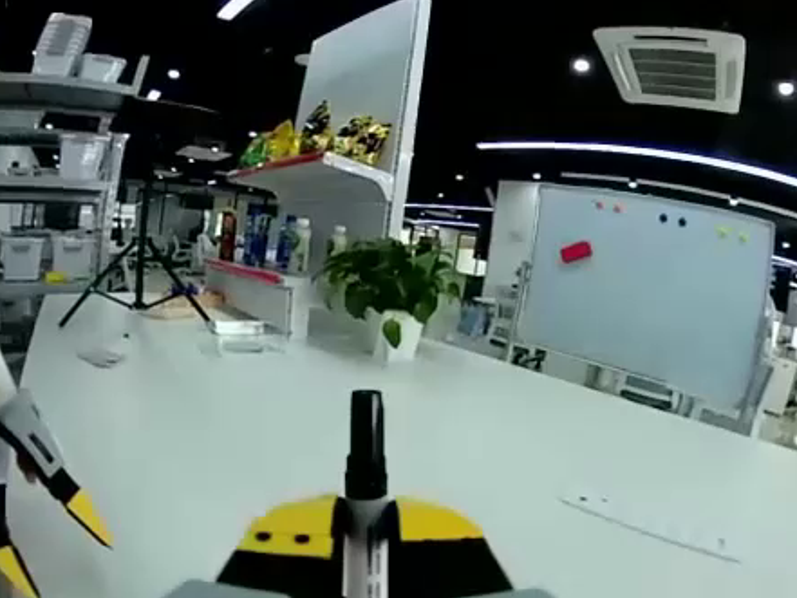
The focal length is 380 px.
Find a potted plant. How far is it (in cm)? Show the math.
Location: (391, 282)
Edge pixels: (357, 317), (439, 249)
Size in pixels = √((439 - 357)² + (317 - 249)²) = 107 px
Real size ≈ 27.0 cm
Distance from the camera = focal length · real size / size in pixels = 380 · 27.0 / 107 = 95.9 cm
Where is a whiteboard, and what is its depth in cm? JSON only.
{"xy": [664, 304], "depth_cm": 94.0}
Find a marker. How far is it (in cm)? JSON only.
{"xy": [365, 477], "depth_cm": 10.8}
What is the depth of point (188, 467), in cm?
38.4
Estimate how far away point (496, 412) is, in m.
0.685
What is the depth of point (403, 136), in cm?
118.2
